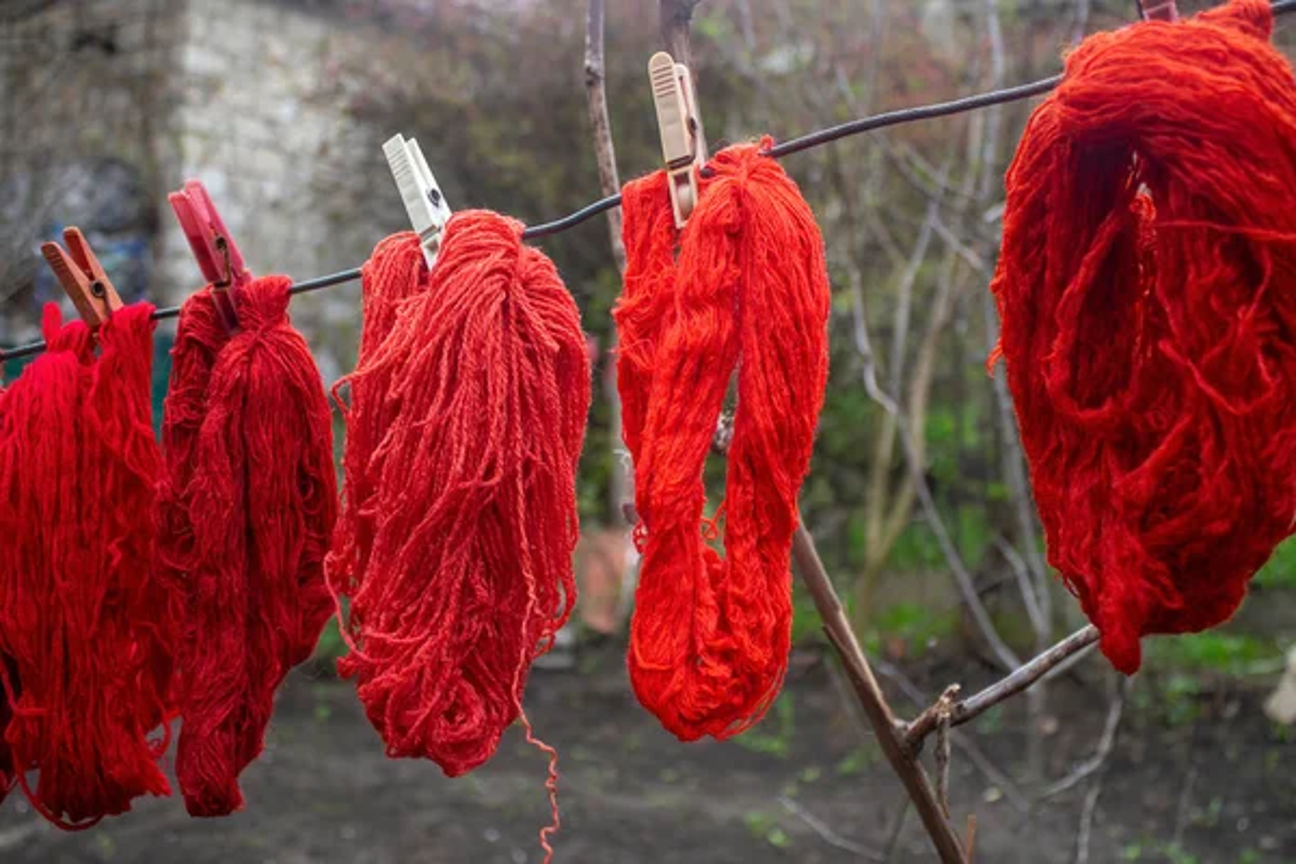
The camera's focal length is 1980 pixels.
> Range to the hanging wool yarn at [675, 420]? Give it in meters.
Looks like 0.80 meters.
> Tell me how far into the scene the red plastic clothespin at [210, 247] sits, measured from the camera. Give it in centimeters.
Its depth is about 93 centimeters.
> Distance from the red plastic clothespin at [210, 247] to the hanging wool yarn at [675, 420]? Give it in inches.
Close to 11 inches.
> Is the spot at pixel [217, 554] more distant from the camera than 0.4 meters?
yes
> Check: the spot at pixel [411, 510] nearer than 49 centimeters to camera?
no
